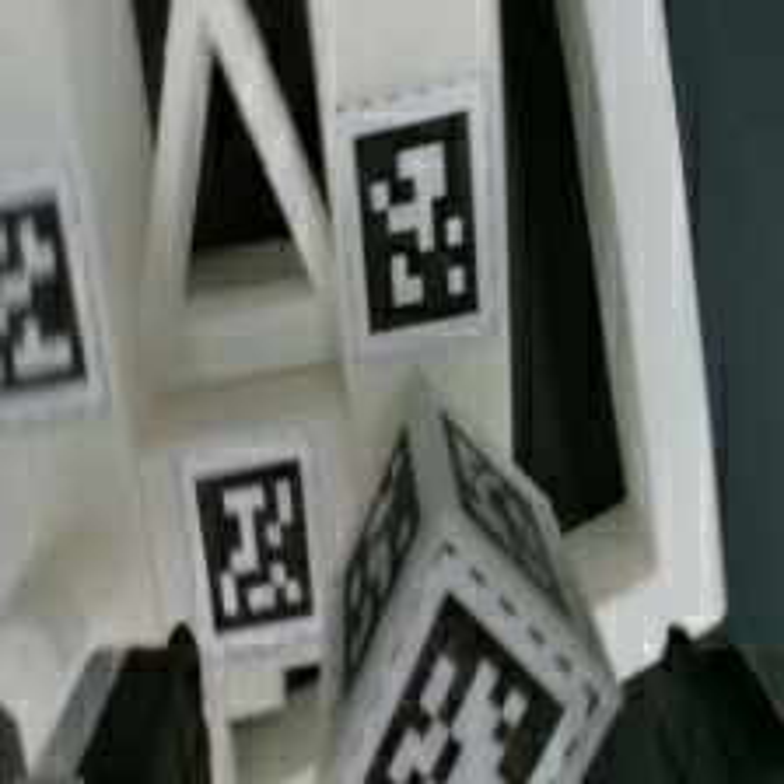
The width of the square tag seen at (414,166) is 1.0 inches.
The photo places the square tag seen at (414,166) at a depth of 3.7 inches.
